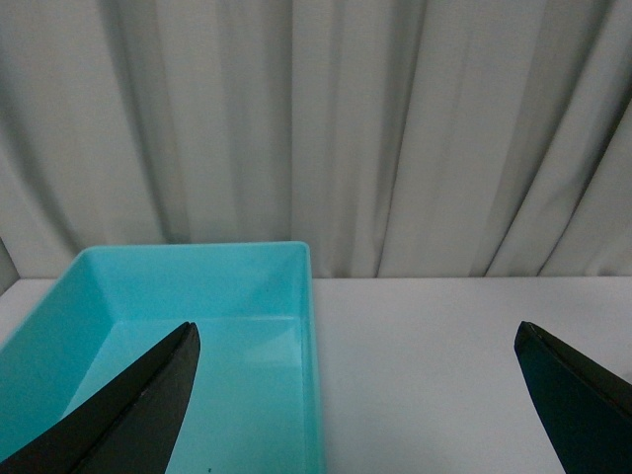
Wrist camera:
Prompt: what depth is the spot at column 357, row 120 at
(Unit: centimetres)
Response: ~41.0 cm.

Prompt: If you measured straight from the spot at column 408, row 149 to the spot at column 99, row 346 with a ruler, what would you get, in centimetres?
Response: ~39.9 cm.

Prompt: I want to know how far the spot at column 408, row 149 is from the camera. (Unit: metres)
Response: ~0.426 m.

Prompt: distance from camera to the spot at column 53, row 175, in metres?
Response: ~0.446 m.

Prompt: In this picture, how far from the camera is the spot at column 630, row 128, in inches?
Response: ~16.5 in.

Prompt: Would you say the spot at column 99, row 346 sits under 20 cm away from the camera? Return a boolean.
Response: False

